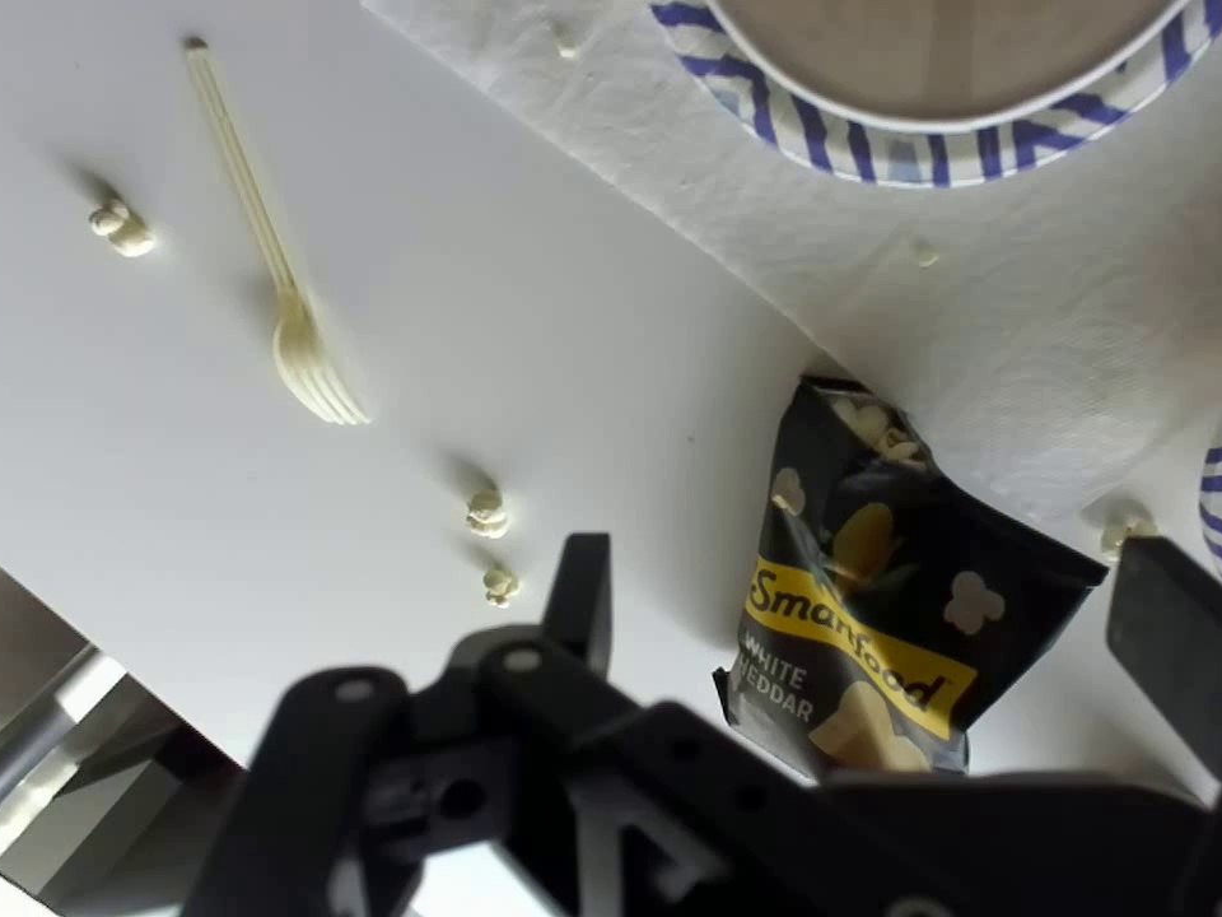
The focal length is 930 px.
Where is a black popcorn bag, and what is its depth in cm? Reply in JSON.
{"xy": [880, 586], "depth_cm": 30.1}
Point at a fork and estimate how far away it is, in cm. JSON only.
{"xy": [298, 336], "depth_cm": 36.4}
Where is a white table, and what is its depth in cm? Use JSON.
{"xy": [113, 422], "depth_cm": 44.3}
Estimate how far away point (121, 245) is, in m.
0.366
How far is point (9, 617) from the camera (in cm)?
209.7
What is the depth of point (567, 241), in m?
0.321
